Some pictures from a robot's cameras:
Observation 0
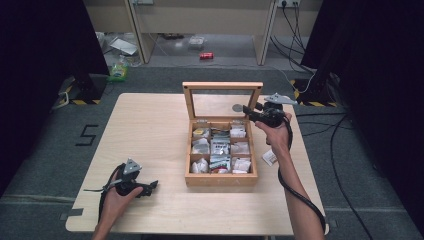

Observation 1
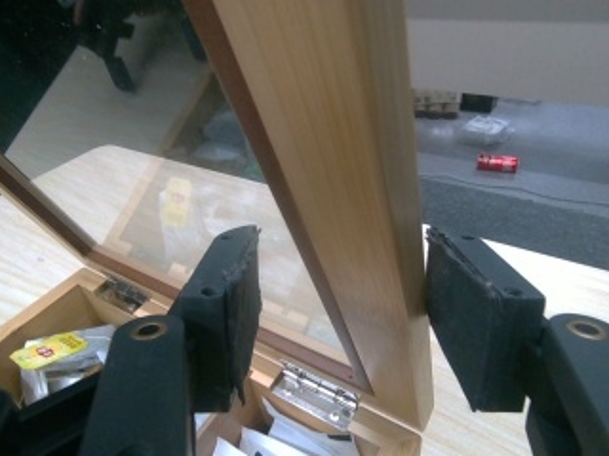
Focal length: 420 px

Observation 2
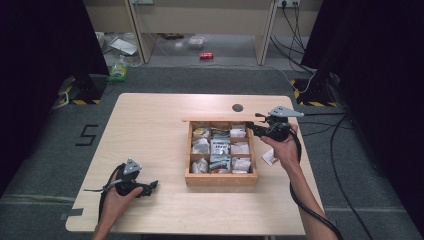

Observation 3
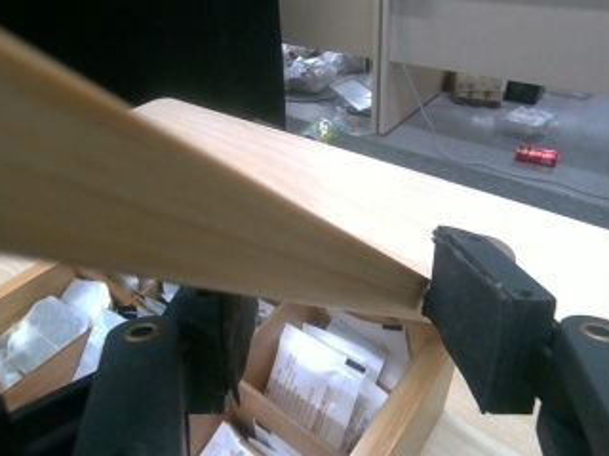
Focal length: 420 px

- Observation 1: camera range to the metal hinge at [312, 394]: 18 centimeters.
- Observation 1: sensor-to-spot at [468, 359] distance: 8 centimeters.
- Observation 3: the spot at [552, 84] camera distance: 131 centimeters.
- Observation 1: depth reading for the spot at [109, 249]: 25 centimeters.
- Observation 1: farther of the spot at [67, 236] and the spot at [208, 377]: The spot at [67, 236].
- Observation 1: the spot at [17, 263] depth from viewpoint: 40 centimeters.
